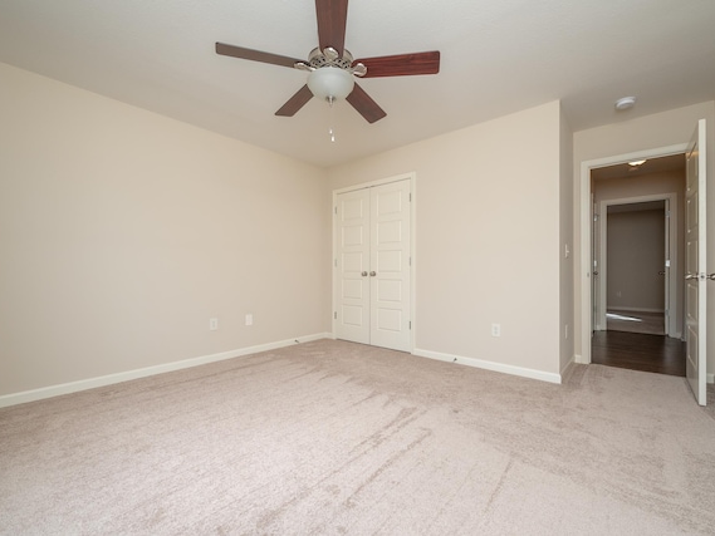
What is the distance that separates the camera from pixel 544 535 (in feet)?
3.90

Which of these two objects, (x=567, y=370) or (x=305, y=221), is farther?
(x=305, y=221)

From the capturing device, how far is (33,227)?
2.53 m

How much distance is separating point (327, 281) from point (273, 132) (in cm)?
223

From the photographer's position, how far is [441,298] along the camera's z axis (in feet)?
11.9

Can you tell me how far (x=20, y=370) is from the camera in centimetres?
247

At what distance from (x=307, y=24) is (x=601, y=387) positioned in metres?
3.58

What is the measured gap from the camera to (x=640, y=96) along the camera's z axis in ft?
9.13

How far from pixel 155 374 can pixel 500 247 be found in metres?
3.63

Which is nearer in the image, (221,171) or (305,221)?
(221,171)

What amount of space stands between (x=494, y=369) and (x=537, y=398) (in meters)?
0.72

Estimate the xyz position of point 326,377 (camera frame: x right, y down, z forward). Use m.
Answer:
(-0.30, 1.03, 3.00)

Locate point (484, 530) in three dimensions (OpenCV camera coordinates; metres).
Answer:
(0.49, 1.01, 1.22)

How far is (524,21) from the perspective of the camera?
1.93 m

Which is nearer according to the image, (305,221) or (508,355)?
(508,355)

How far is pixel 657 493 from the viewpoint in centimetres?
141

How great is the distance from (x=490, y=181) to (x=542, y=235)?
0.75m

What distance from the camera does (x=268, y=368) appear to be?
3289 millimetres

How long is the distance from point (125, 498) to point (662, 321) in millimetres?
8358

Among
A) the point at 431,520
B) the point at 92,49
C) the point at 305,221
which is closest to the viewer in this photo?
the point at 431,520

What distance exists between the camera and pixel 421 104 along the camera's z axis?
9.56 feet

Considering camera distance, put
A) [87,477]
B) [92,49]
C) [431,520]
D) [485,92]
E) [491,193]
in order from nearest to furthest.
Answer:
[431,520], [87,477], [92,49], [485,92], [491,193]

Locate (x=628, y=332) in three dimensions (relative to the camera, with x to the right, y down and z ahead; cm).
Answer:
(450, 106, 522)
